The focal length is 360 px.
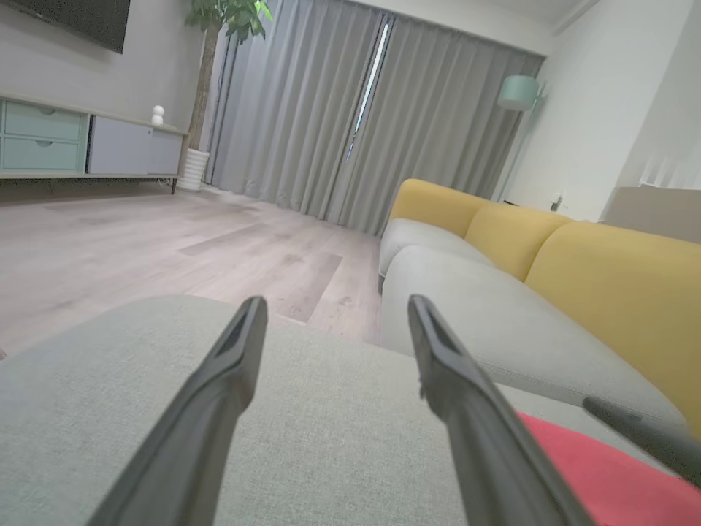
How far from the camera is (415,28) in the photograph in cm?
340.3

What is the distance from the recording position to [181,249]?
5.568 ft

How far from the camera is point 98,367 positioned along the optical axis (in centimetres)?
28.9

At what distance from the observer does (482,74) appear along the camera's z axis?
3.435 m

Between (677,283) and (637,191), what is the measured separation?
945 mm

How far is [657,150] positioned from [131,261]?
2416 millimetres

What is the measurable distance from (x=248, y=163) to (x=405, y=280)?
10.163 ft

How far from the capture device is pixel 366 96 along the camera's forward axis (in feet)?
11.710

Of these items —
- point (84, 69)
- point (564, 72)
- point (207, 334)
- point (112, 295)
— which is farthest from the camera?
point (564, 72)

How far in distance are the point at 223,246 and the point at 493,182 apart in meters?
2.790

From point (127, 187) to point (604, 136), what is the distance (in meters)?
3.114

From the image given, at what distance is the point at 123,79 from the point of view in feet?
7.778

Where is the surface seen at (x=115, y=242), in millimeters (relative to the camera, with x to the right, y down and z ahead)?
(-1040, -90, 1521)

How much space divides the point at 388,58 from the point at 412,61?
8.83 inches

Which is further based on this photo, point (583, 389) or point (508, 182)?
point (508, 182)

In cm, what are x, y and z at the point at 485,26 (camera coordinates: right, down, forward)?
(120.8, -212.6, 328.5)

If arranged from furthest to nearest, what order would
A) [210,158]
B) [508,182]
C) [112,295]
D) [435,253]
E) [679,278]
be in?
1. [210,158]
2. [508,182]
3. [435,253]
4. [112,295]
5. [679,278]

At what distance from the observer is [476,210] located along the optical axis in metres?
2.800

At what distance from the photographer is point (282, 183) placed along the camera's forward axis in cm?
378.4

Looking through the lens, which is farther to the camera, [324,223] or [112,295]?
[324,223]

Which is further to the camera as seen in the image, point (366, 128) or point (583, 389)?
point (366, 128)

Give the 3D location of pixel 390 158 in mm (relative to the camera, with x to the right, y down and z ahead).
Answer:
(394, -1053, 3655)

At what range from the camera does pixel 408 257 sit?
4.740ft
